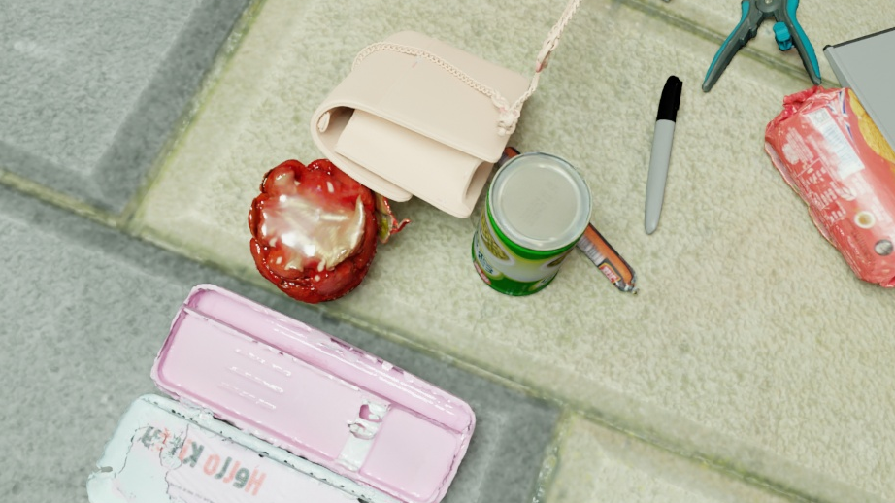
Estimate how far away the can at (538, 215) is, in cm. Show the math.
Edges: (530, 153), (530, 295)
Real size across the line of sight ≈ 9.6 cm
Size in the image = 295 - 153 = 142 px
Focal length ≈ 890 px
Depth = focal length * real size / size in the image = 890 * 9.6 / 142 = 60.2 cm
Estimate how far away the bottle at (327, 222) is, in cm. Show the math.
Edges: (260, 184), (368, 270)
Real size across the line of sight ≈ 9.0 cm
Size in the image = sqrt((368 - 260)^2 + (270 - 184)^2) = 138 px
Depth = focal length * real size / size in the image = 890 * 9.0 / 138 = 58.0 cm
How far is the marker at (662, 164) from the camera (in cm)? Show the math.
Edges: (673, 75), (646, 233)
Real size across the line of sight ≈ 12.5 cm
Size in the image = sqrt((673 - 646)^2 + (233 - 75)^2) = 160 px
Depth = focal length * real size / size in the image = 890 * 12.5 / 160 = 69.5 cm
